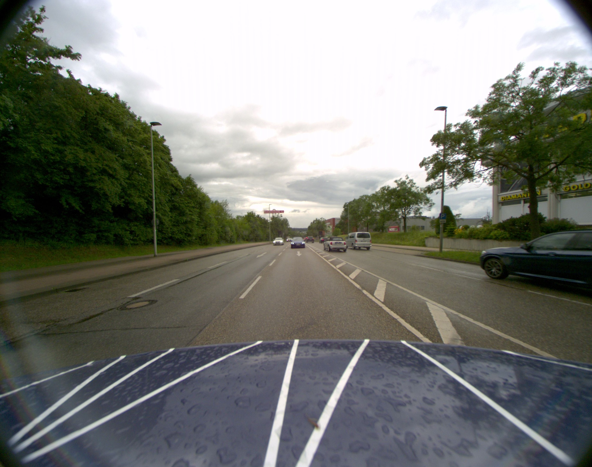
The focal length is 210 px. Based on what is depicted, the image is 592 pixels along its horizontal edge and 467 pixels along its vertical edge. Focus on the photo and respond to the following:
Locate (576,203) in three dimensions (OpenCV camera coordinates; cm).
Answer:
(2240, -258, 1666)

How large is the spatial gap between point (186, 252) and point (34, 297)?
14.9 m

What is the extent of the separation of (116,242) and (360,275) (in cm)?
2122

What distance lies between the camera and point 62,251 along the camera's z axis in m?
14.1

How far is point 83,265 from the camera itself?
1193 centimetres

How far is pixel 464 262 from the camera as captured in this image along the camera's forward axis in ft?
38.5

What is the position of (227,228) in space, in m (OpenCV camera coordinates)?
(-13.86, -1.50, 41.11)

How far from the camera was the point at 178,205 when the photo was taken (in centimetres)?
2509

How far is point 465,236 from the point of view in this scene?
2091cm

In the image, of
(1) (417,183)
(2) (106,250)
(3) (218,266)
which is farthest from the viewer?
(1) (417,183)

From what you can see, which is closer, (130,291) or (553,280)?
(553,280)

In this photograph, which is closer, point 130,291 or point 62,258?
point 130,291

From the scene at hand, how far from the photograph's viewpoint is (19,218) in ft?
36.7

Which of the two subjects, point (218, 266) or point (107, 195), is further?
point (107, 195)

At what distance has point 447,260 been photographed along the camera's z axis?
12803 mm

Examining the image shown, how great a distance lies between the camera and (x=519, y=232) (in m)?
15.3

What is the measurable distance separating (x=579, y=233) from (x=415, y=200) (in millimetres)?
21392

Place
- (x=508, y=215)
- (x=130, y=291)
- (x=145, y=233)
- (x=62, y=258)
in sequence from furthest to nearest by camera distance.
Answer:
(x=508, y=215) → (x=145, y=233) → (x=62, y=258) → (x=130, y=291)

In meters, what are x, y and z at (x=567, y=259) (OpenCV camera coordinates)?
(6.87, 0.60, 5.28)

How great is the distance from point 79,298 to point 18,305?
119 cm

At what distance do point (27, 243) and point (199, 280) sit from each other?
44.1 feet

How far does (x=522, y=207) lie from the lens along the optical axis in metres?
20.6

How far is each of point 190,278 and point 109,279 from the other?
3.20 meters
